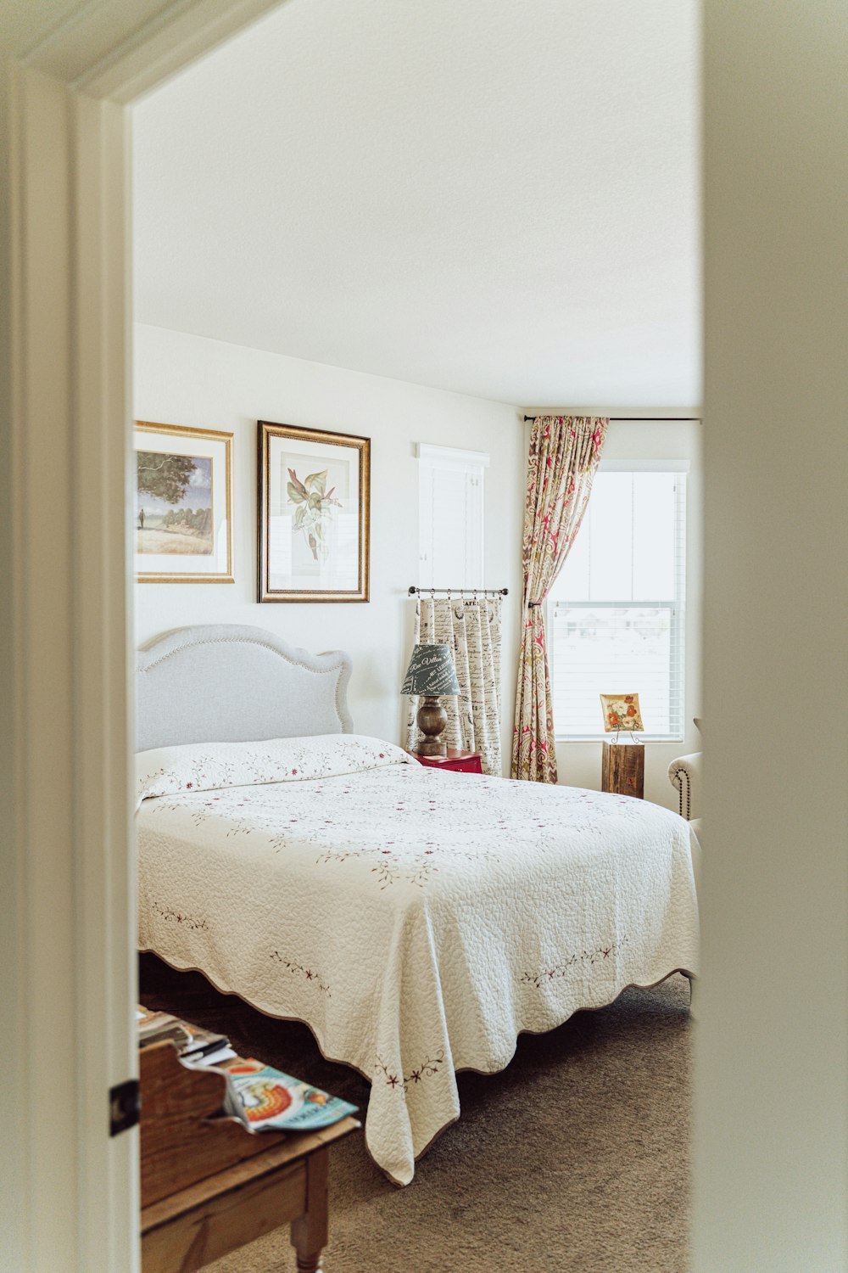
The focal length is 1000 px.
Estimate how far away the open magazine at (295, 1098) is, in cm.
159.6
